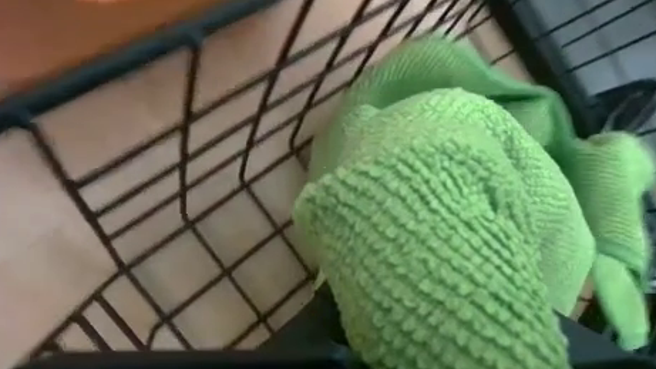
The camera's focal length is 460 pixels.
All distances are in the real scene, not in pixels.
how far apart the spot at (448, 264) and the spot at (503, 86)
=> 13.0 cm
Report the point-to-point distance between the spot at (417, 220) and the spot at (437, 341).
=> 1.7 cm
Compute the depth of the spot at (503, 86) in camera coordinates.
=> 17.2 cm
ok so the spot at (258, 32) and the spot at (33, 282), which one is further away from the camera in this shot
=> the spot at (258, 32)
Is it the case that the spot at (303, 302) lies farther from the camera than the spot at (417, 220)?
=> yep
Estimate how far from the lens the spot at (448, 264) is.
=> 6.2 cm
How far from the spot at (303, 302) is the spot at (258, 32)?
=> 13.1 cm
Camera-to-spot at (437, 341) range?
=> 5.8 cm
